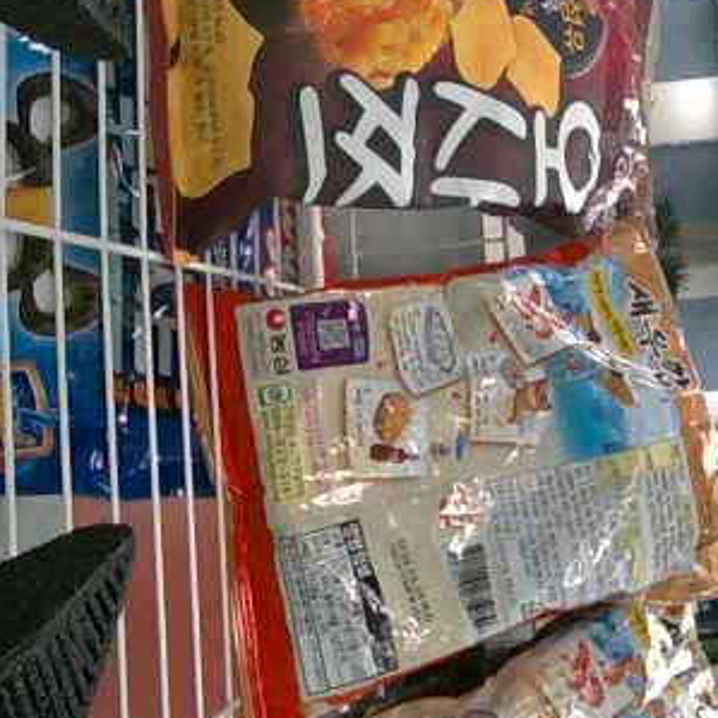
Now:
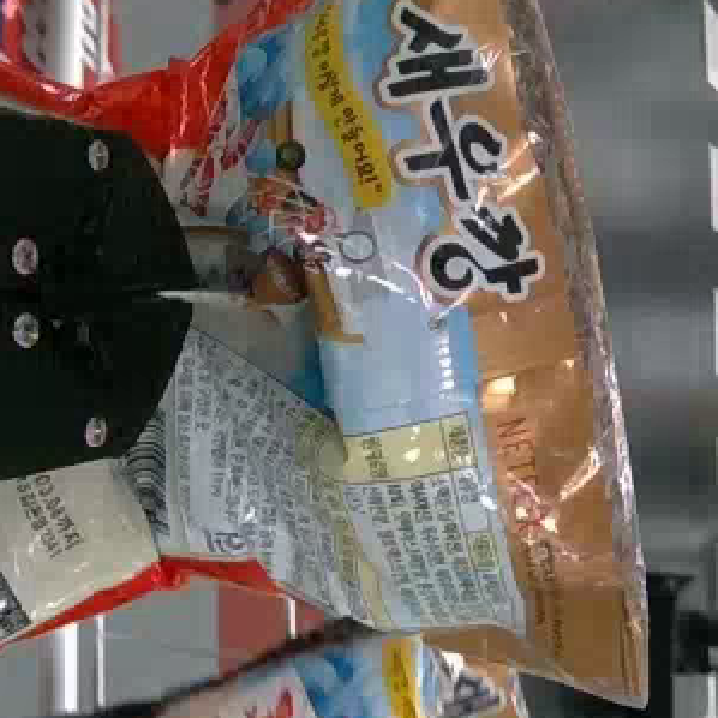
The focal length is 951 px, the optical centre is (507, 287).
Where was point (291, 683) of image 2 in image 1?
[582, 637]
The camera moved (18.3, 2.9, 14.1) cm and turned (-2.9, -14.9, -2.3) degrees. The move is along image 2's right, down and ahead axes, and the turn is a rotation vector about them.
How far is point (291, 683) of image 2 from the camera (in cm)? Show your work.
Same point in image 1: (582, 637)
Lens distortion: small
Without the rotation = (582, 637) rotated by (2.9, 14.9, 2.3) degrees = (824, 608)
Parallax in x = 824 − 291 = 533 px
Pixels from centre = 824 − 507 = 317 px
Depth = (focal length × move right − pixels from centre × move ahead) ÷ parallax = (951 × 18.3 − 317 × 14.1) ÷ 533 = (17403.3 − 4469.7) ÷ 533 = 12933.6 ÷ 533 = 24.3 cm
